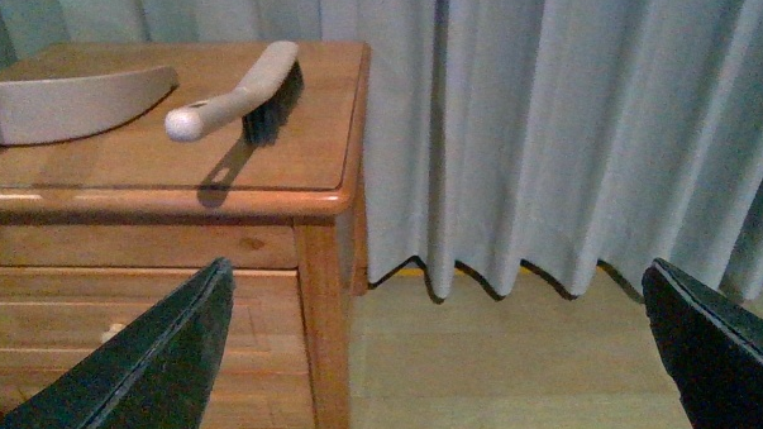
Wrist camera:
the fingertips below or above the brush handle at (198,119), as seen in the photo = below
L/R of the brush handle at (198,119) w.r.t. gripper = left
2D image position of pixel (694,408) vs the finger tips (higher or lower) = lower
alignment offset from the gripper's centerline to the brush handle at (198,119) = left 13.5 cm and down 6.8 cm
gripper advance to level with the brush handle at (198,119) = 22.0 cm
